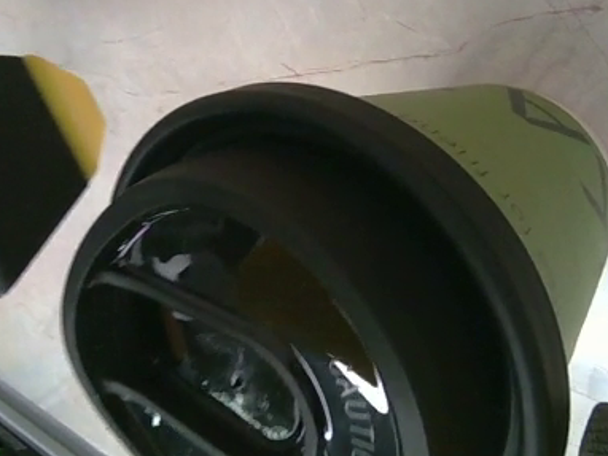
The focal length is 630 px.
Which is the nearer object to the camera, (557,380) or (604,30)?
(557,380)

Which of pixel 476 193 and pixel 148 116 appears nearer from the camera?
pixel 476 193

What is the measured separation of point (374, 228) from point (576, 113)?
113 millimetres

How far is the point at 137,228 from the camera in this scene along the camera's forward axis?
0.097 metres

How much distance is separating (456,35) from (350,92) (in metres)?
0.040

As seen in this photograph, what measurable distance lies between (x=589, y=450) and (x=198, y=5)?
20.2cm

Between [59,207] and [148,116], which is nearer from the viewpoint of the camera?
[59,207]

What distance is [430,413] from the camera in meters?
0.077

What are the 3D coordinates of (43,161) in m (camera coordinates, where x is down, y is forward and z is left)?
(-0.017, 0.151, 0.064)

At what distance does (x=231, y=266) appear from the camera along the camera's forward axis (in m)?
0.091

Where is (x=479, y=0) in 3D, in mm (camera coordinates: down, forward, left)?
(-63, 175, -49)

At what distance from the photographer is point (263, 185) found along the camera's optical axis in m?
0.083

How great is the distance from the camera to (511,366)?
8.7cm

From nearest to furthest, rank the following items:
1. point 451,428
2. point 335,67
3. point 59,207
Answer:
point 451,428, point 59,207, point 335,67

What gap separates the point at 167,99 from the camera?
262mm

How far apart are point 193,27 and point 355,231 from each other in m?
0.186

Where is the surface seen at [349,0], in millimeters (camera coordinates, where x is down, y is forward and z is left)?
(-73, 198, -14)

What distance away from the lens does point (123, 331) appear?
0.391 feet

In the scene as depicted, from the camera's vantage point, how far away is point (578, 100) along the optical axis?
0.168 metres

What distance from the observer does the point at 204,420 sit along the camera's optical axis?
111mm

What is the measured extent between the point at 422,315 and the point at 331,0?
5.89 inches

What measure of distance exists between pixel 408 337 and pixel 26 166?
110 mm

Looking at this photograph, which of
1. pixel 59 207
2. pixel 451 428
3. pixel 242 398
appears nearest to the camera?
pixel 451 428
